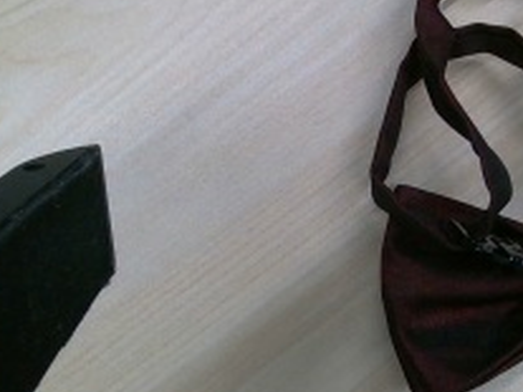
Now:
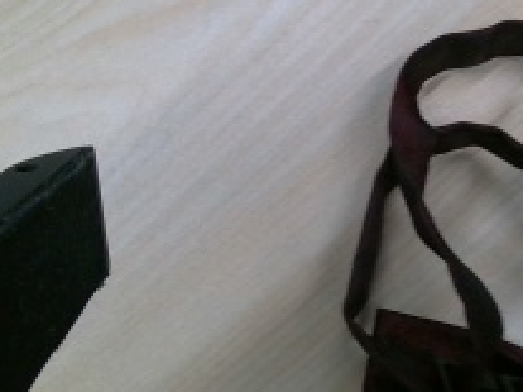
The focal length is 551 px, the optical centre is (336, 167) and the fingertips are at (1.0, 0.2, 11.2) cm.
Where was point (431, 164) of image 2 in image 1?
[448, 67]
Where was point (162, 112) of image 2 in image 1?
[205, 10]
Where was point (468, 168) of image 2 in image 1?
[480, 72]
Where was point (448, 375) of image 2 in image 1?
[462, 226]
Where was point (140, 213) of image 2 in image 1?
[179, 96]
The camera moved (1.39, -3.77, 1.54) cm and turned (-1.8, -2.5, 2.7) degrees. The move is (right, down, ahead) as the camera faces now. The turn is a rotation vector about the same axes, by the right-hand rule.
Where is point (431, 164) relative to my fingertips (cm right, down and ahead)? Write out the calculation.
Same point in image 1: (448, 67)
Lens distortion: small
Without the rotation = (448, 67) rotated by (1.8, 2.5, -2.7) degrees = (469, 42)
Disparity in y = 42 - 164 = -122 px
Pixels from centre = 42 - 167 = -125 px
Depth = (focal length * move down - pixels from centre * move ahead) / disparity = (551 * (-3.77) - (-125) * 1.54) / (-122) = (-2077.27 - (-192.5)) / (-122) = -1884.77 / (-122) = 15.4 cm
Right of the camera = (x - centre x) * depth / focal length = (431 - 336) * 15.4 / 551 = 2.7 cm
Down from the camera = (y - centre y) * depth / focal length = (164 - 167) * 15.4 / 551 = -0.1 cm
Offset = (right, down, depth) - fingertips = (2.7, -0.1, 15.4) - (1.0, 0.2, 11.2) = (1.7, -0.3, 4.2) cm
Between the fingers? no
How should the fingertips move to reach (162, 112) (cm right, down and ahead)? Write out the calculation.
Same point in image 1: (205, 10)
Lens distortion: small
Without the rotation = (205, 10) rotated by (1.8, 2.5, -2.7) degrees = (221, -1)
Disparity in y = -1 - 112 = -113 px
Pixels from centre = -1 - 167 = -168 px
Depth = (focal length * move down - pixels from centre * move ahead) / disparity = (551 * (-3.77) - (-168) * 1.54) / (-113) = (-2077.27 - (-258.72)) / (-113) = -1818.55 / (-113) = 16.1 cm
Right of the camera = (x - centre x) * depth / focal length = (162 - 336) * 16.1 / 551 = -5.1 cm
Down from the camera = (y - centre y) * depth / focal length = (112 - 167) * 16.1 / 551 = -1.6 cm
Offset = (right, down, depth) - fingertips = (-5.1, -1.6, 16.1) - (1.0, 0.2, 11.2) = (-6.1, -1.8, 4.9) cm
Between the fingers? no
